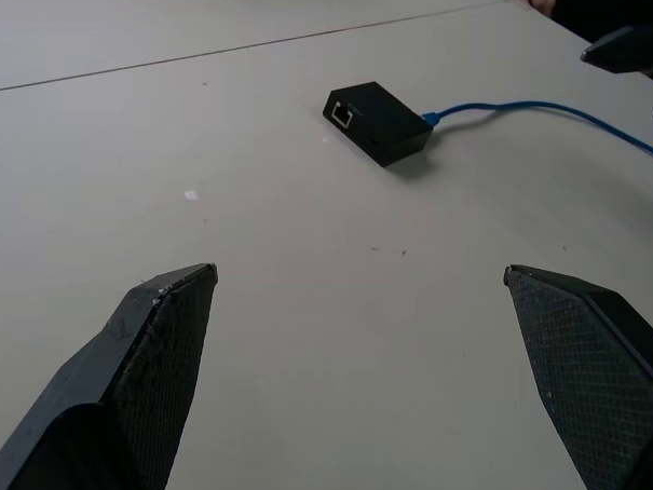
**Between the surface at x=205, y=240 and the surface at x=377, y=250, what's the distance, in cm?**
8.5

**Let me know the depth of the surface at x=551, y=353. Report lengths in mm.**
82

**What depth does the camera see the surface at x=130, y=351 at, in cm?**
6.2

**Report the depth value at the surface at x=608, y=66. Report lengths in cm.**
24.1

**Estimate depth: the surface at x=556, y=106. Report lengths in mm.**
393

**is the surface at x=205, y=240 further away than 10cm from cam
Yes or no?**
yes

